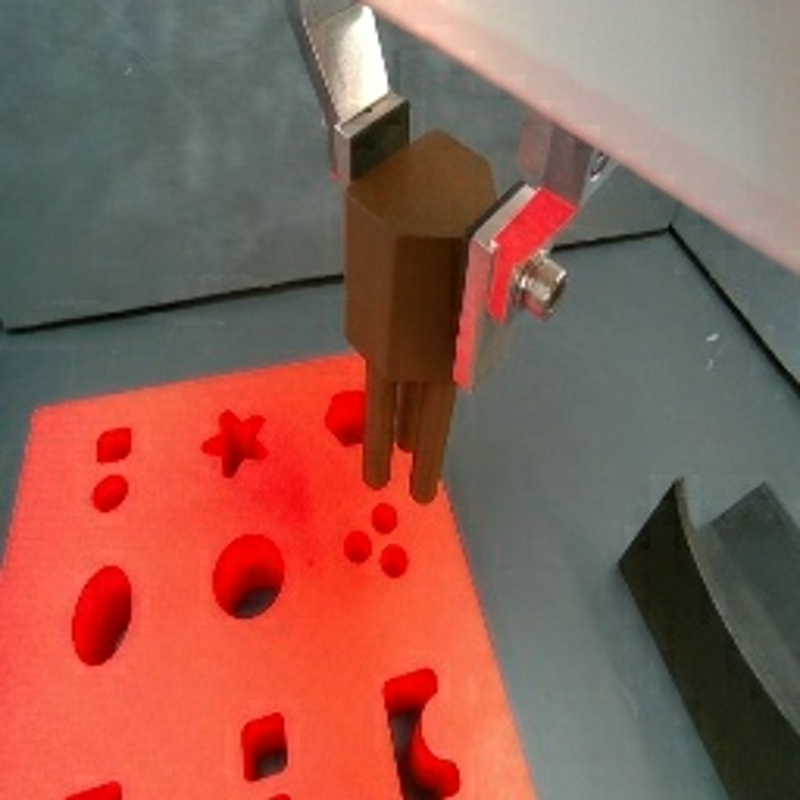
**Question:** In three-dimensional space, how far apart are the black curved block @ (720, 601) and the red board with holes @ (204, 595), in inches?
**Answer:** about 10.4 inches

